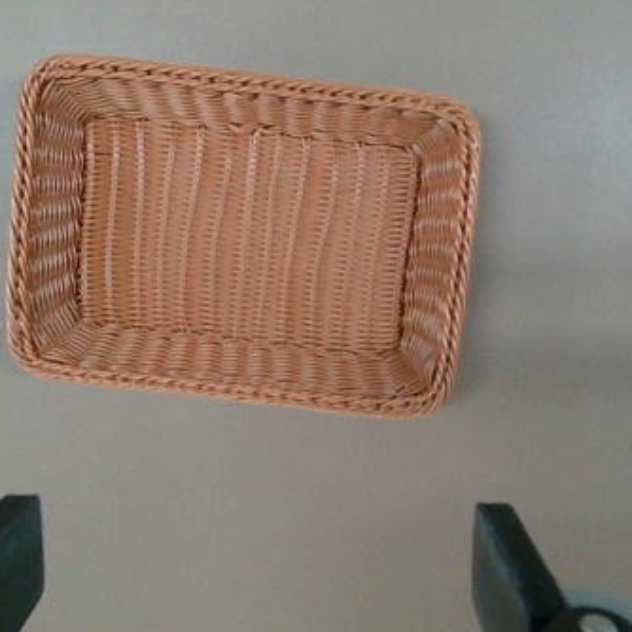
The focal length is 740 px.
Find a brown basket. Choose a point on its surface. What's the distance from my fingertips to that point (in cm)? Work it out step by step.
Where the fingertips would meet: at (258, 542), depth ≈ 16.4 cm
Brown basket: at (237, 237), depth ≈ 60.8 cm
Forward = object depth - fingertip depth = 60.8 - 16.4 = 44.4 cm
Right of the fingertips ≈ -4.5 cm
Down from the fingertips ≈ -8.5 cm
Total distance = √(forward² + right² + down²) = √(44.4² + (-4.5)² + (-8.5)²) = 45.4 cm
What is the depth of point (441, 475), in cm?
63.1
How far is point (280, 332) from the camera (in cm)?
61.6
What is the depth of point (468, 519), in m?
0.635
